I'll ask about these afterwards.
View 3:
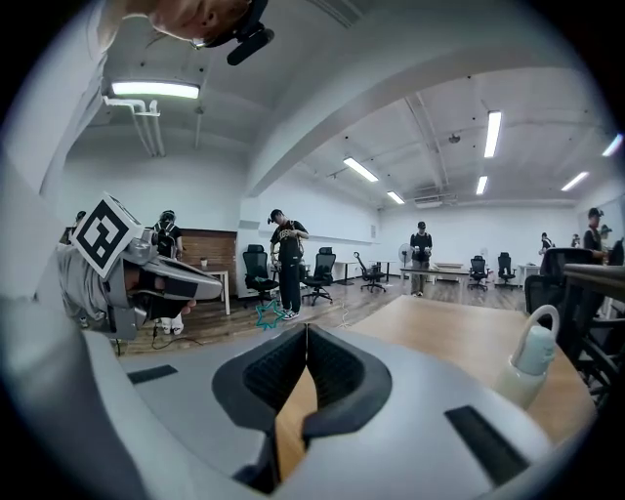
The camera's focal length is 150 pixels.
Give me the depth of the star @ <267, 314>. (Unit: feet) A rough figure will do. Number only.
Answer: 7
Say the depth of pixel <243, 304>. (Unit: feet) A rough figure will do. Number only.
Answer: 8
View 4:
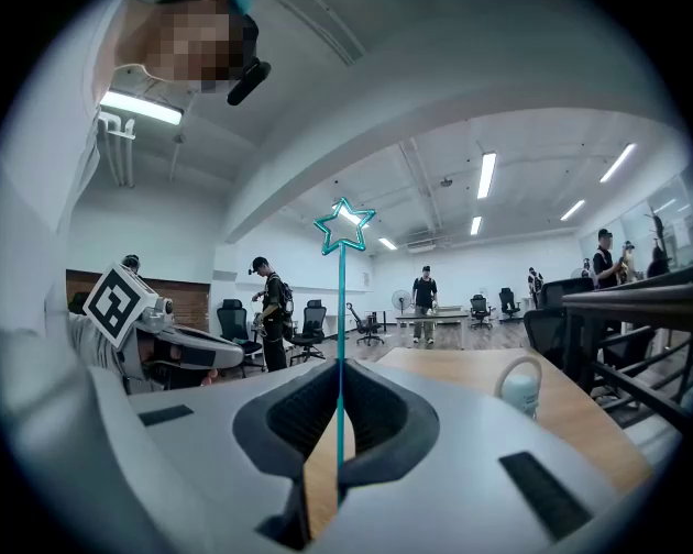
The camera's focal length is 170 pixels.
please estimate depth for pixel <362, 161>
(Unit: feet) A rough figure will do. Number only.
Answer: 8
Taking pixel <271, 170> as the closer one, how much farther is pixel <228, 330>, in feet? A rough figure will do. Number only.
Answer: 2
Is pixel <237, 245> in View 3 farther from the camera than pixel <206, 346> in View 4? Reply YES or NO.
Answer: YES
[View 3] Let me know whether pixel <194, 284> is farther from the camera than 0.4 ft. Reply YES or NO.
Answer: YES
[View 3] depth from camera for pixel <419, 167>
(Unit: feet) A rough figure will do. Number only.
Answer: 10
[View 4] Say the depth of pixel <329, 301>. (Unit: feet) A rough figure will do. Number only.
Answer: 15
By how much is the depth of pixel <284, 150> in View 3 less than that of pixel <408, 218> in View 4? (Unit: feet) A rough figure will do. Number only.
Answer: 10
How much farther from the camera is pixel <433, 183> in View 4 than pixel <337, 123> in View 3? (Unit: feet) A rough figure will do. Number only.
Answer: 7
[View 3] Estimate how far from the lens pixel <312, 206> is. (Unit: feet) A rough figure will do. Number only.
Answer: 12
